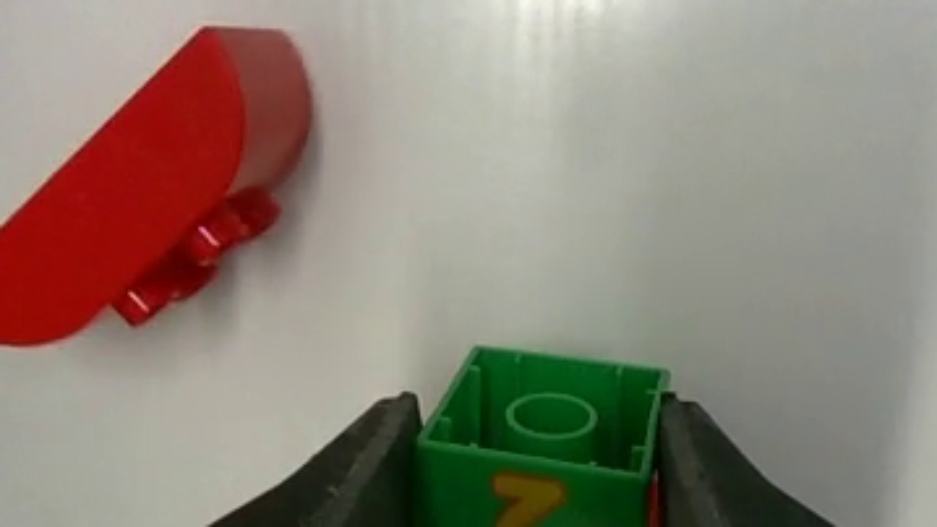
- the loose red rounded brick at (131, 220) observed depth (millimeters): 150
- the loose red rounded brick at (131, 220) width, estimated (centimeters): 2.7
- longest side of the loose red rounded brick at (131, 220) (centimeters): 6.3
